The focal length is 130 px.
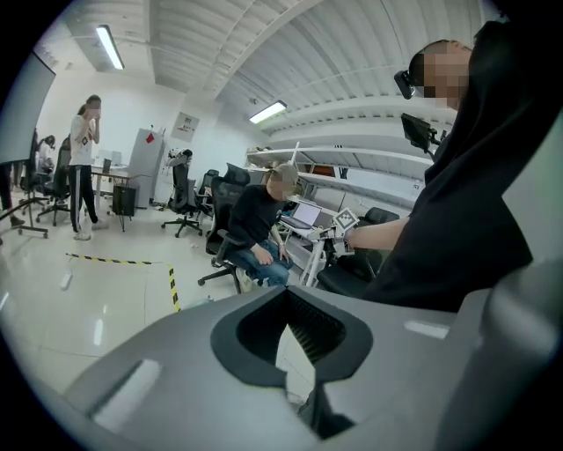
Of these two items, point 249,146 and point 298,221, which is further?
point 249,146

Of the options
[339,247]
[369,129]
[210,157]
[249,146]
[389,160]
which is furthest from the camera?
[249,146]

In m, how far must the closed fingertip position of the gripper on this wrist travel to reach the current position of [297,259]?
1.955

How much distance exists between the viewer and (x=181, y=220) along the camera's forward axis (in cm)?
192.5

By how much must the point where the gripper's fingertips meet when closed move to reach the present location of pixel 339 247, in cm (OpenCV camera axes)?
(19.2, 3.2, 33.5)

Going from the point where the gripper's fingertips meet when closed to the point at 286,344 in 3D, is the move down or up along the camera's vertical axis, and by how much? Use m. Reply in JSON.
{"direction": "down", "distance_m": 0.963}

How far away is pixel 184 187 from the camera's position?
1563mm

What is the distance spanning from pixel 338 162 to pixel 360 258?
5.498ft

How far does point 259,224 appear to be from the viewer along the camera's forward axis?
3.289ft

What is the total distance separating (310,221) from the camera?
59.41 inches

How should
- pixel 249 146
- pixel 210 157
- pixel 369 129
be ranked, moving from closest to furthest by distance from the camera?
pixel 369 129
pixel 210 157
pixel 249 146

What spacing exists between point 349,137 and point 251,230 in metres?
2.577

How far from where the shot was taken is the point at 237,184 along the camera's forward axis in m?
1.163

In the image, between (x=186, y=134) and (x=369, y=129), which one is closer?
(x=369, y=129)

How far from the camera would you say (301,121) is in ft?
9.077

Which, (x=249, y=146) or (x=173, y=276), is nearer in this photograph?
(x=173, y=276)

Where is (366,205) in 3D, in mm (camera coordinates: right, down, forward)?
(1958, -408, 2829)

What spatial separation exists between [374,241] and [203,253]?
1841 mm

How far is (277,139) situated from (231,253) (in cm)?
369.3

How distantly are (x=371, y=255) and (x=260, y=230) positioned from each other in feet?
3.491

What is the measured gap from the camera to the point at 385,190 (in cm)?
118.6

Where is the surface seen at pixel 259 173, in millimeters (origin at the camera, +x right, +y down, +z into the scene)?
(-425, -891, 2313)

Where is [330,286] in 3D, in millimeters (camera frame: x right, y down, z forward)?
(359, 489, 930)

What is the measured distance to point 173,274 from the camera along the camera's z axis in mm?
1042

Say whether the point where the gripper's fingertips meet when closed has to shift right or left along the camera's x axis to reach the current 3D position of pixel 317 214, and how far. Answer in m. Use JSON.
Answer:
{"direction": "right", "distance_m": 0.380}

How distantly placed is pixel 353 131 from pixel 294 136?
1.573 meters

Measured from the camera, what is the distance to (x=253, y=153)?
10.320 feet
